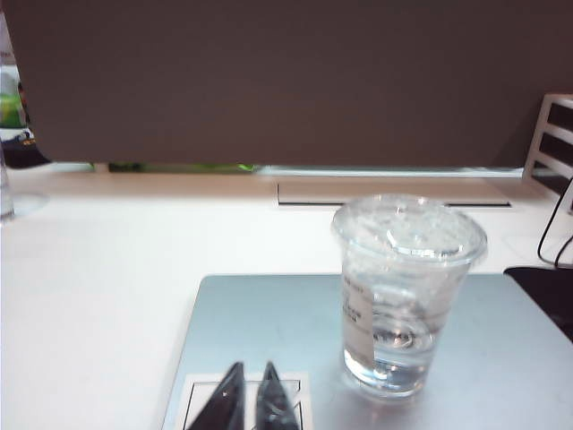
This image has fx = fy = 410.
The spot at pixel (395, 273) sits ten inches from the camera.
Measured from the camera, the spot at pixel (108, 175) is twenty-eight inches away.
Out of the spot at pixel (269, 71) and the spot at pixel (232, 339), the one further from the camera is the spot at pixel (269, 71).
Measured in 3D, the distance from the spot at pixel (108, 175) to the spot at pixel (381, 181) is nineteen inches.
